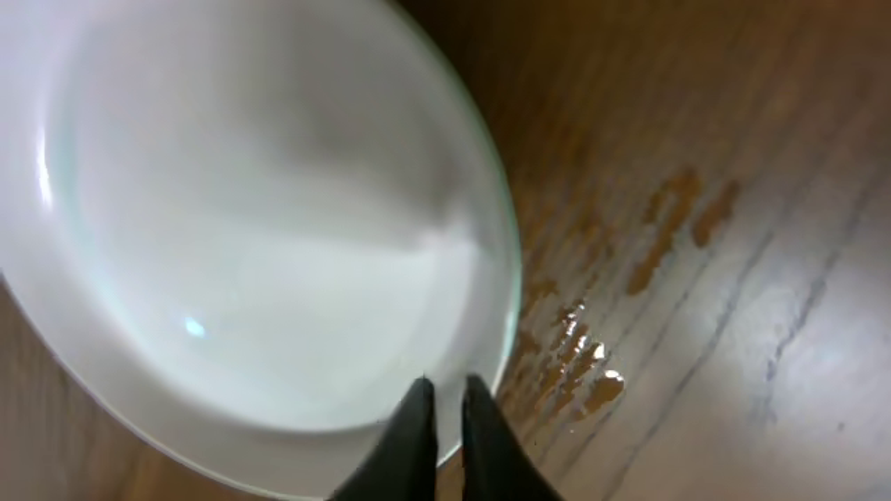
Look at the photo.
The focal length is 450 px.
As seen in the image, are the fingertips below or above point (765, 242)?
below
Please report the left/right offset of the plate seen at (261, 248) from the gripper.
6.3 cm to the left
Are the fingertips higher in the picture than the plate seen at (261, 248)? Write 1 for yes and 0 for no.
0
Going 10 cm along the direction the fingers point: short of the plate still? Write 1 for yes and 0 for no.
0
